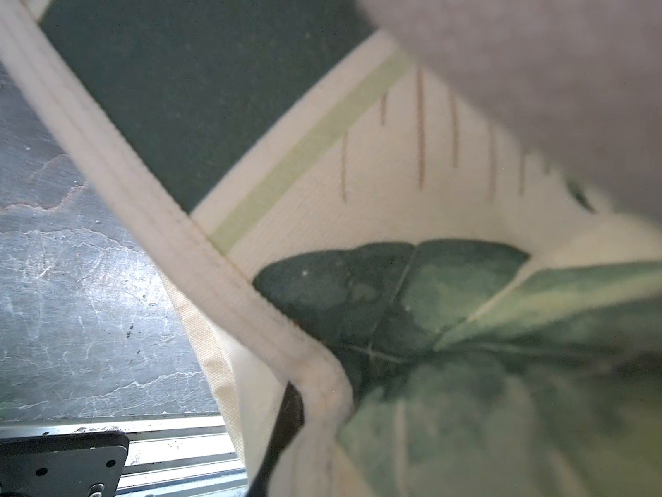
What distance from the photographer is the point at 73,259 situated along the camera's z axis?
161 mm

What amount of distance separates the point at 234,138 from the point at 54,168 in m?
0.17

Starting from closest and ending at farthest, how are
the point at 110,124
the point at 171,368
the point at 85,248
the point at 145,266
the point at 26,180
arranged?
1. the point at 110,124
2. the point at 26,180
3. the point at 85,248
4. the point at 145,266
5. the point at 171,368

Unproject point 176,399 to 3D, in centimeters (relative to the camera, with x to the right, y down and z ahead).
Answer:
(-12.9, 11.7, 22.3)

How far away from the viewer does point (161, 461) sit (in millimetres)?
230

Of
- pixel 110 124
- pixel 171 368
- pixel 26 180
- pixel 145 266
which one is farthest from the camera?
pixel 171 368

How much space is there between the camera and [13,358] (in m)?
0.16

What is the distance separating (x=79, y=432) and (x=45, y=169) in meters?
0.17

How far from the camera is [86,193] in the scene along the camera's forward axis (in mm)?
157

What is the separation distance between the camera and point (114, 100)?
56 millimetres

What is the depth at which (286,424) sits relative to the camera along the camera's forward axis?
69 mm

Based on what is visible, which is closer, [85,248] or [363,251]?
[363,251]

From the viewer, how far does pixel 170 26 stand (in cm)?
5.6

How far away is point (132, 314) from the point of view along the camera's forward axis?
18.8 cm

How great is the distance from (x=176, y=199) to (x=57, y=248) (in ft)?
0.55

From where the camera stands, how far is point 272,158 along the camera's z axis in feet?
0.19

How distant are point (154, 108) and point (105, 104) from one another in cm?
1.1

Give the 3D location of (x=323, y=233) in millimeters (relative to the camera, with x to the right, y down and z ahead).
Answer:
(-2, -3, 61)

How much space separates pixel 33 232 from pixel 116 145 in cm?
15.8

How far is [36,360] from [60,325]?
0.084 feet

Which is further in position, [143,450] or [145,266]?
[143,450]

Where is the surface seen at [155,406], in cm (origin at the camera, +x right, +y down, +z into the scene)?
(-14.3, 11.9, 21.5)
